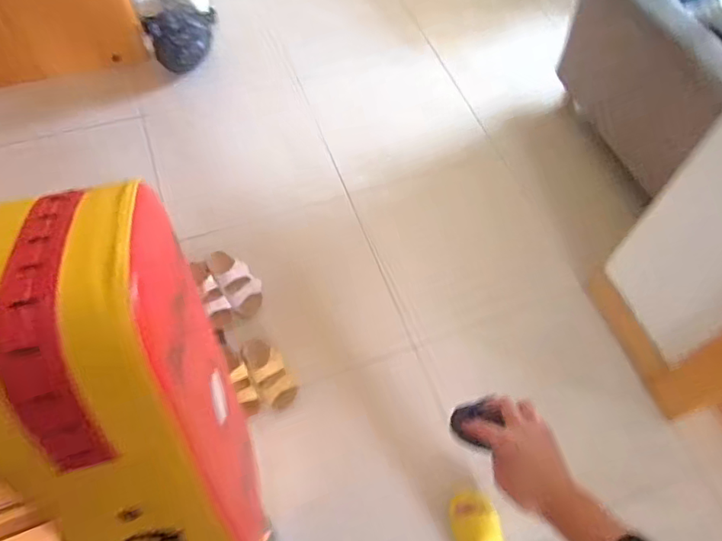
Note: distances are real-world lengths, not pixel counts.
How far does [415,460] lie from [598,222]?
901 mm

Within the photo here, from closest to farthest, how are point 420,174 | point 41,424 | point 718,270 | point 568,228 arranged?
point 41,424, point 718,270, point 568,228, point 420,174

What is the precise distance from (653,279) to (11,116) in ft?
7.280

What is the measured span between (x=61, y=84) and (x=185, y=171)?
67.3 centimetres

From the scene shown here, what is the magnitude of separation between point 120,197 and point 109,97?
198.6 cm

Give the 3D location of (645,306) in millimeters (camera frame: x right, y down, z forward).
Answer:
(836, 107, 1497)

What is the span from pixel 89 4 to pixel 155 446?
208.3 centimetres

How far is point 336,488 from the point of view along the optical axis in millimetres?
1233

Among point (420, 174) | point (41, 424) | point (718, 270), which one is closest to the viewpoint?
point (41, 424)

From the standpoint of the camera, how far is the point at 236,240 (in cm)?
169.0

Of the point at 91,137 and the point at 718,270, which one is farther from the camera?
the point at 91,137

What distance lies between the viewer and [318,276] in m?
1.634

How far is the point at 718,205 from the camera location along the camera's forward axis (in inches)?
48.92

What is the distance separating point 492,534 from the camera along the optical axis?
1.266 m

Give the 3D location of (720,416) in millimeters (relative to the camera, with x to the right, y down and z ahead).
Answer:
(1068, 434, 1497)

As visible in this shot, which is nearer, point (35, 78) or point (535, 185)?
point (535, 185)

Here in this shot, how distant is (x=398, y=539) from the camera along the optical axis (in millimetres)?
1210

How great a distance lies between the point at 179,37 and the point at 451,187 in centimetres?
113.8

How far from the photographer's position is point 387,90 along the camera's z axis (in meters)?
2.115

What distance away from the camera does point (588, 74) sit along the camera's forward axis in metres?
1.730

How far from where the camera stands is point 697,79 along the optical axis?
1365mm

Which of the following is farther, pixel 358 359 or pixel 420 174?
pixel 420 174

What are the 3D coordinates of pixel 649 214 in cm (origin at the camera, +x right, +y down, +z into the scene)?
(79.4, -15.4, 139.9)
